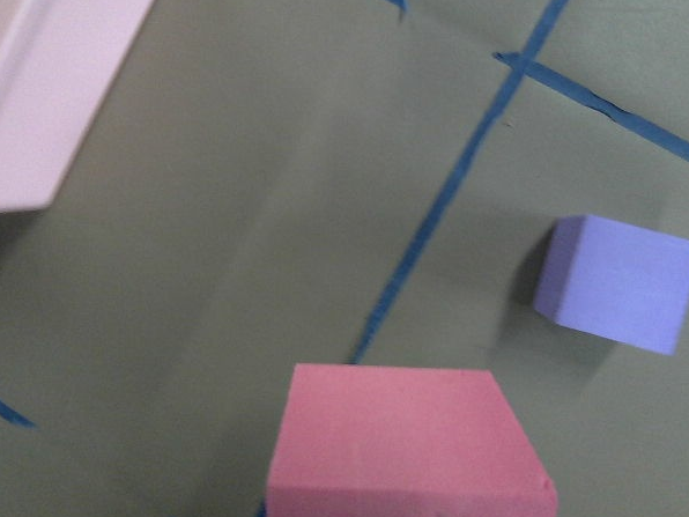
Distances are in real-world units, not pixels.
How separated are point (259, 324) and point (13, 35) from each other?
0.219m

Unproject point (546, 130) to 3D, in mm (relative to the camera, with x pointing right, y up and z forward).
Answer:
(127, 81, 335)

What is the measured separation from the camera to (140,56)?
372 millimetres

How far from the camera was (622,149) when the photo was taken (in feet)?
1.079

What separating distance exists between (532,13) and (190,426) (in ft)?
1.173

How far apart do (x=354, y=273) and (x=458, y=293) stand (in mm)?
70

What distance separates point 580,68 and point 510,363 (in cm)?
19.1

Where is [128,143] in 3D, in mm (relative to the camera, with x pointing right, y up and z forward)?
(-152, 81, 377)

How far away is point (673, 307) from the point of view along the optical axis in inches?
10.80

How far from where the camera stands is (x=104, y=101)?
1.243 feet

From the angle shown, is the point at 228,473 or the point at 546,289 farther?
the point at 228,473

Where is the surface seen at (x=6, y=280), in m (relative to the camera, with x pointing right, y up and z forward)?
(-0.249, -0.016, 0.395)

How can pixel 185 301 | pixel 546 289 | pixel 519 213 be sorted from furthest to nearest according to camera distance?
1. pixel 185 301
2. pixel 519 213
3. pixel 546 289

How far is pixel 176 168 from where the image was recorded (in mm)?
373

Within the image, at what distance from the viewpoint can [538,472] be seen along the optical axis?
0.602 ft

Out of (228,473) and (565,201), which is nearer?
(565,201)

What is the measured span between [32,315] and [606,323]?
383 mm

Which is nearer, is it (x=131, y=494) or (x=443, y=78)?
(x=443, y=78)

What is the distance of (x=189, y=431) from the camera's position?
0.380m

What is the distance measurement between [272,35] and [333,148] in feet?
0.285

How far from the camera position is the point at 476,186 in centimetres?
34.3

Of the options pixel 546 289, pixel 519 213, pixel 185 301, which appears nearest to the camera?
pixel 546 289

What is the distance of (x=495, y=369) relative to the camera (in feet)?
1.140
